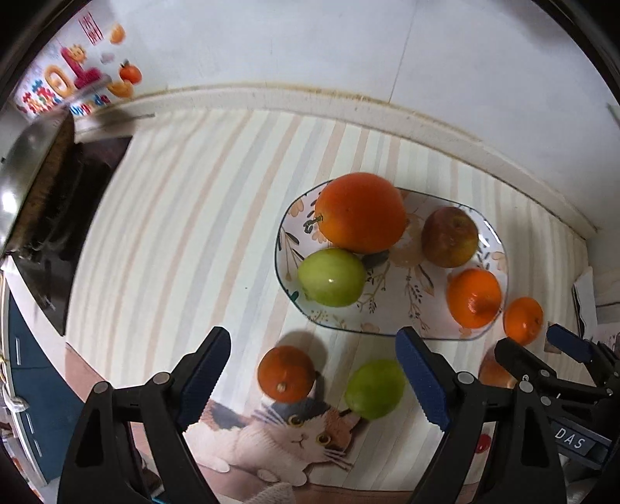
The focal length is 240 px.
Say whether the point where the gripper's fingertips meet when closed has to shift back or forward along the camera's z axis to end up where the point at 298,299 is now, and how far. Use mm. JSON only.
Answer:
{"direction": "forward", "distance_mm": 91}

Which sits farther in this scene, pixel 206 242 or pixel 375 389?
pixel 206 242

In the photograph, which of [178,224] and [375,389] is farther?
[178,224]

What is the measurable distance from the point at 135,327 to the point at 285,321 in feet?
0.678

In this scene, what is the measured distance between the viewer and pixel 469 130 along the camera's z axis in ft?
0.797

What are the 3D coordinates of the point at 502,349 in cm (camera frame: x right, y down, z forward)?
(12.6, 5.8, 11.2)

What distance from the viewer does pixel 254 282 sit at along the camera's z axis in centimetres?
25.4

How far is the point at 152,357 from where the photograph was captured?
0.235 metres

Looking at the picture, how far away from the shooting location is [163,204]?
0.280 m

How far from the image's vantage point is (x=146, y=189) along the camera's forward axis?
0.287m

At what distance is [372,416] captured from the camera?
0.587 ft

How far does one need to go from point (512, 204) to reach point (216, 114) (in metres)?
0.505

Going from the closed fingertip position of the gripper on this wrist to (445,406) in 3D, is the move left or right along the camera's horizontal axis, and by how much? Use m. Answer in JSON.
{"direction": "right", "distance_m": 0.044}

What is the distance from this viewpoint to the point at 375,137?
0.971 ft

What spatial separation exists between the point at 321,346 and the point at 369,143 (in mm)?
267

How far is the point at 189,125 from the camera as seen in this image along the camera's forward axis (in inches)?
12.27

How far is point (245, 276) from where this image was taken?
0.256 m

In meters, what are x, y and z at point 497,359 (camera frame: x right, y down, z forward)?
(0.125, 0.065, 0.114)

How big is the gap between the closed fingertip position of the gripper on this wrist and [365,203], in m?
0.109

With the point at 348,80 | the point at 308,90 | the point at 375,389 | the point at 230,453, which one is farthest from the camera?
the point at 308,90

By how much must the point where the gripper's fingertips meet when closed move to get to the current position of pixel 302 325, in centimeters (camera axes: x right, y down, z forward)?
(-0.9, 3.1, 11.3)

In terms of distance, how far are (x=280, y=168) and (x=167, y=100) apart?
11.16 inches

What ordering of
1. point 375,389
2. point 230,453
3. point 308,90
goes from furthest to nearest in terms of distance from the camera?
point 308,90, point 230,453, point 375,389

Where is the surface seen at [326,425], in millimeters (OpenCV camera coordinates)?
(16, 179, 217)

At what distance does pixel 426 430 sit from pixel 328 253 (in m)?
0.243

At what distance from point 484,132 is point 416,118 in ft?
0.342
